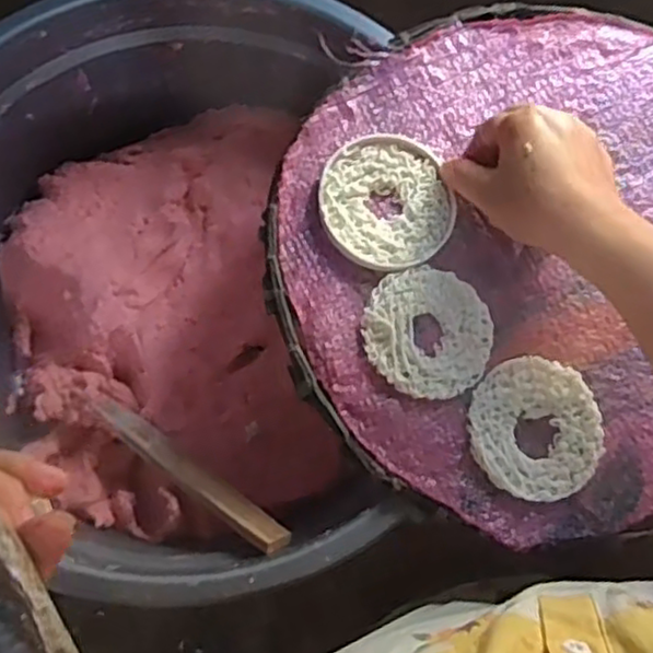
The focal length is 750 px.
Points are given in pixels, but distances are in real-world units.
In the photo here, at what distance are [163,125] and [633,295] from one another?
41.7 centimetres

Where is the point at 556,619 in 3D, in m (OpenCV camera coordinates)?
(0.104, 0.132, 0.335)

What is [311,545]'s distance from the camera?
425mm

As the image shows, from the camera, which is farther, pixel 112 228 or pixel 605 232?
pixel 112 228

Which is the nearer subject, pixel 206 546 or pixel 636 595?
pixel 636 595

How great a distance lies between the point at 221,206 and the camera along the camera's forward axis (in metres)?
0.590

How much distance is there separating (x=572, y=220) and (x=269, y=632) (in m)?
0.379

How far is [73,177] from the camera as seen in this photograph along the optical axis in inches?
23.38

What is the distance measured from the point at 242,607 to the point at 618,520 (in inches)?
11.53

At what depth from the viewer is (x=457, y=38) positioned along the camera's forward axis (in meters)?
0.508

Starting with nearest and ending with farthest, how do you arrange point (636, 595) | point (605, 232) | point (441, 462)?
1. point (636, 595)
2. point (605, 232)
3. point (441, 462)

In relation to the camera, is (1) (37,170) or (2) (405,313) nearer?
(2) (405,313)

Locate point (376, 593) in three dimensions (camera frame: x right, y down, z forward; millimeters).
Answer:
(41, 215, 599)

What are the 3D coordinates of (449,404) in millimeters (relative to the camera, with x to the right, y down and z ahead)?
(72, 46, 440)

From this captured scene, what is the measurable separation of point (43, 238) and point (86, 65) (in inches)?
5.35

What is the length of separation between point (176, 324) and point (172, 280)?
36mm

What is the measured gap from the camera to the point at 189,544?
511mm

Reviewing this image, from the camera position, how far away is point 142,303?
0.583 meters

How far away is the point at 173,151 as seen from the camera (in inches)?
23.55

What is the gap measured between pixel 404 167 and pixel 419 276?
7.3 centimetres

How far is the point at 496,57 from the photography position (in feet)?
1.665

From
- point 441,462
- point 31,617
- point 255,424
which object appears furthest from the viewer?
point 255,424

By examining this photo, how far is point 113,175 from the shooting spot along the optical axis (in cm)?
59.6
